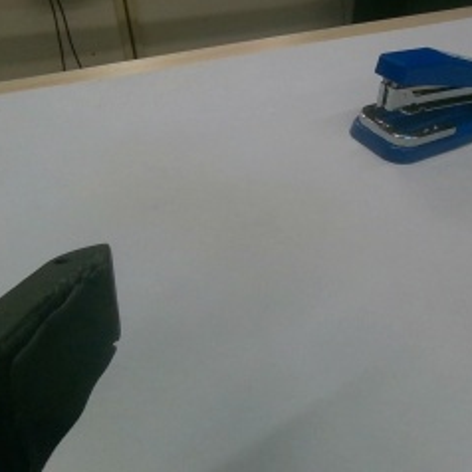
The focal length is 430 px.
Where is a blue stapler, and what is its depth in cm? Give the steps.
Position in the image: (447, 102)
Opposite edges: (415, 50), (448, 149)
Apparent span = sqrt((448 - 415)^2 + (149 - 50)^2) = 104 px
Physical span ≈ 6.7 cm
Distance from the camera = focal length * physical span / apparent span = 430 * 6.7 / 104 = 27.7 cm
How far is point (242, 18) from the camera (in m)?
1.55
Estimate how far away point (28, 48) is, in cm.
120.6
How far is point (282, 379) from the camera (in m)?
0.16
